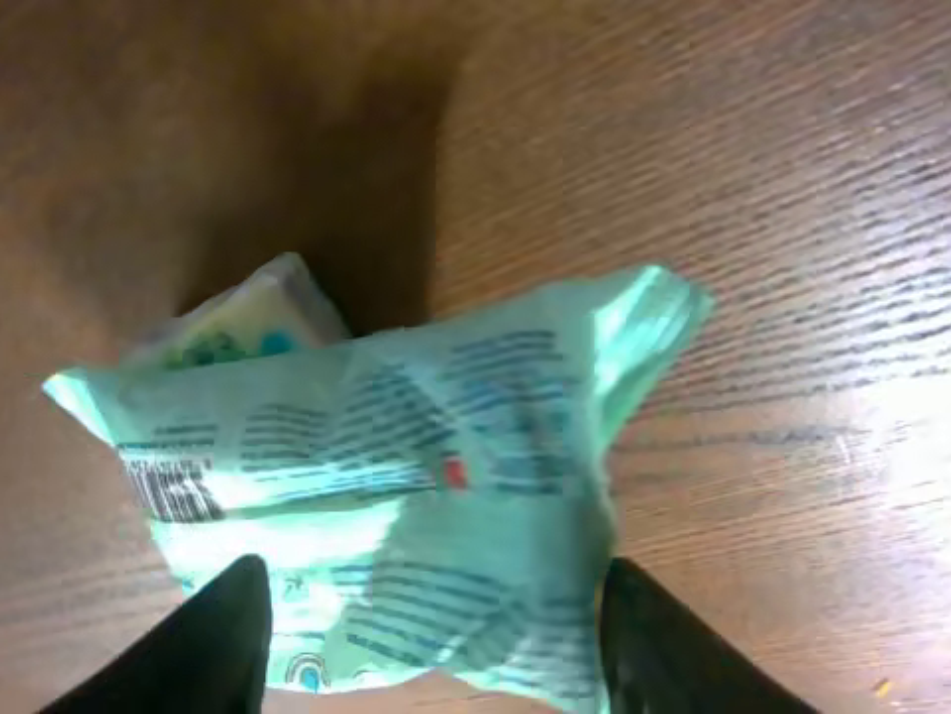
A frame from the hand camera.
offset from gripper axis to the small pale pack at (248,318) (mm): left: 38 and up: 22
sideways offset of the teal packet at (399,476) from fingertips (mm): left: 5
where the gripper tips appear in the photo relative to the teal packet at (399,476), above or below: below
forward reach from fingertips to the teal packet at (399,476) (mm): 12
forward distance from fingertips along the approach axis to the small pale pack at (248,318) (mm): 53
